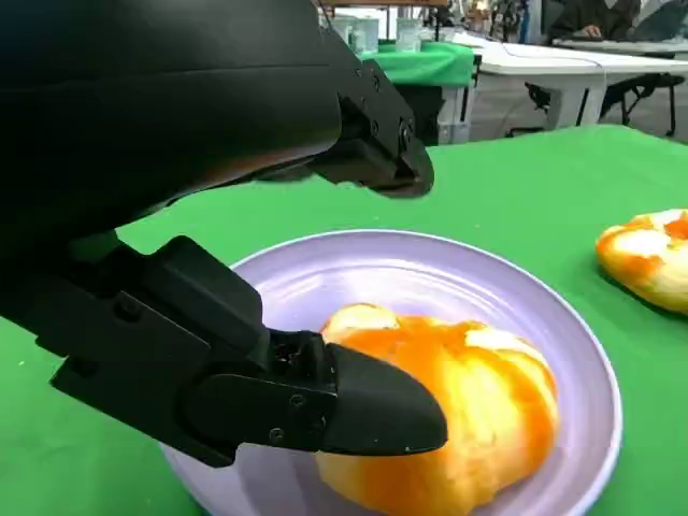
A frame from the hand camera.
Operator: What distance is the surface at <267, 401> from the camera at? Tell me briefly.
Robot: I'd estimate 8.7 centimetres.
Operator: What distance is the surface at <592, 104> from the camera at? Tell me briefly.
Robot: I'd estimate 103.0 centimetres.
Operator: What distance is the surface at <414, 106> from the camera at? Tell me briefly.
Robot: I'd estimate 83.7 centimetres.
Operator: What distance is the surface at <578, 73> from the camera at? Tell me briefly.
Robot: I'd estimate 94.8 centimetres.
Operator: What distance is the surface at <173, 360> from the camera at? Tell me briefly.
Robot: I'd estimate 8.0 centimetres.
